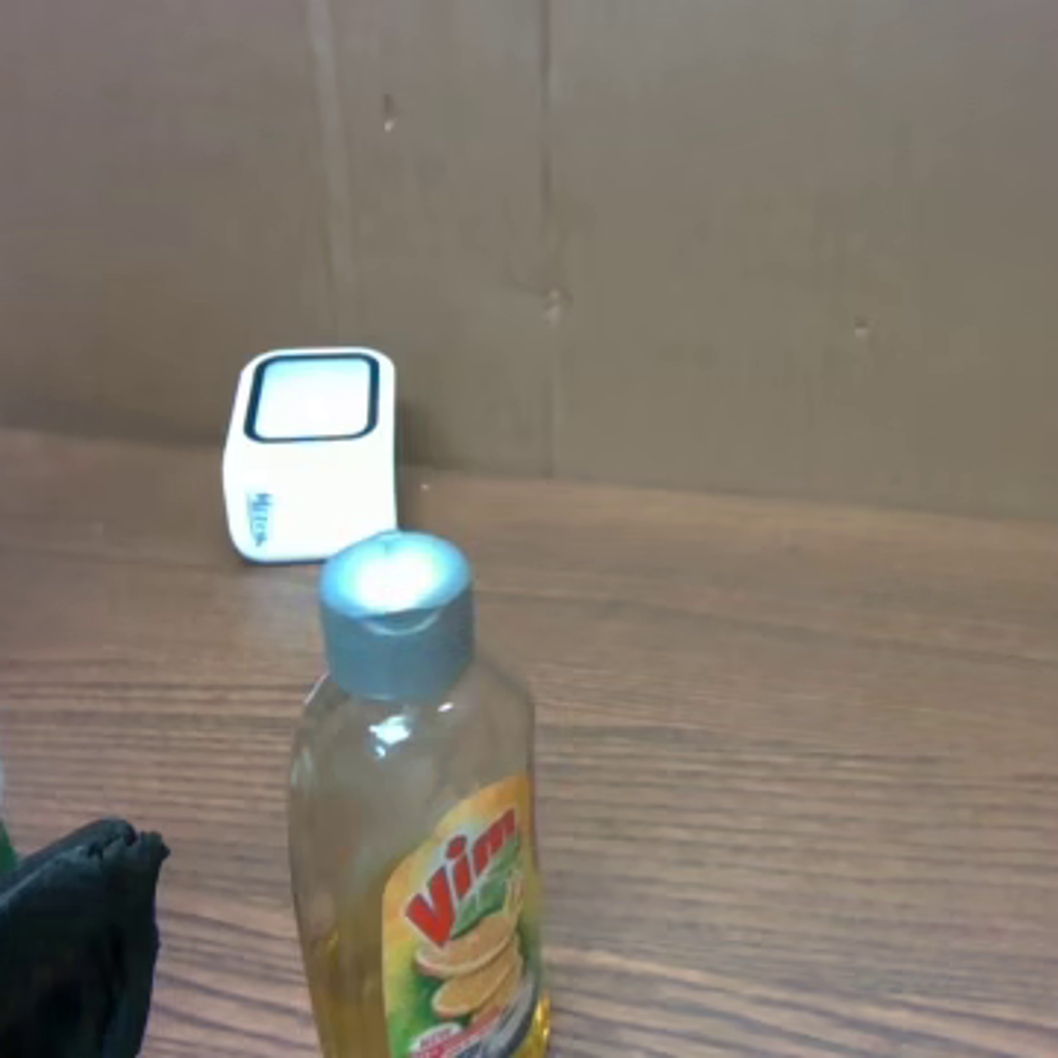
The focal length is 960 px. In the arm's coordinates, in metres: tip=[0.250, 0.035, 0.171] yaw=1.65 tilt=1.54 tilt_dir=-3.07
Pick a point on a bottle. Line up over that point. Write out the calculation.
Bottle: at (409, 777)
Where the gripper would land: below the image
Gap right in the image ≈ -0.049 m
Gap up in the image ≈ 0.084 m
Image right, in the arm's axes = (cos(yaw), sin(yaw)) = (cos(1.65), sin(1.65)) = (-0.079, 0.997)
Image up, in the arm's axes = (-sin(yaw), cos(yaw)) = (-0.997, -0.079)
Move = gap right * image right + gap up * image up = -0.049 * (-0.079, 0.997) + 0.084 * (-0.997, -0.079) = (-0.080, -0.055) m
New position = tip + move = (0.250, 0.035) + (-0.080, -0.055) = (0.170, -0.020) m
Distance to move = sqrt((-0.080)^2 + (-0.055)^2) = 0.097 m
Lined up before moving (within 0.02 m)? 0.097 >= 0.02, so no
